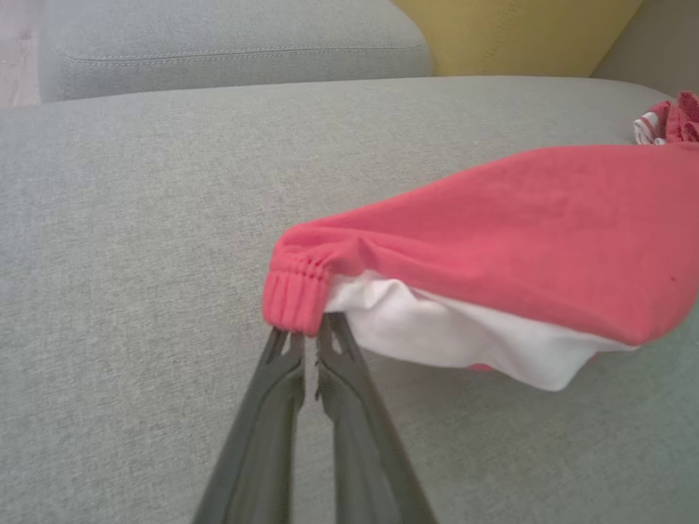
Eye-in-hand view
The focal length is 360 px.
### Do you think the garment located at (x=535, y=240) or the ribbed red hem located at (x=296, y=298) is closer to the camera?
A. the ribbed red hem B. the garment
A

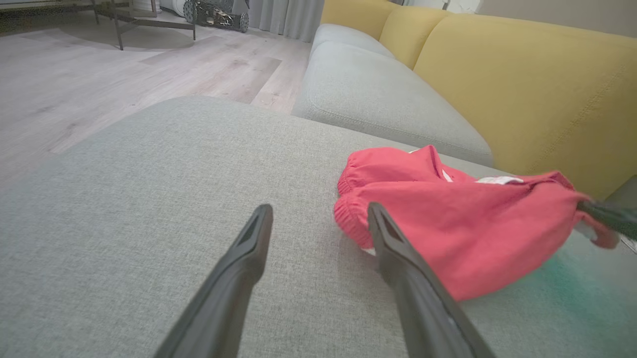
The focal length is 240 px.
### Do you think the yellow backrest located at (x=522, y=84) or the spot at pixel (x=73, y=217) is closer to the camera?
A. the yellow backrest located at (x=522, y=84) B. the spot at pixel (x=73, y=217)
B

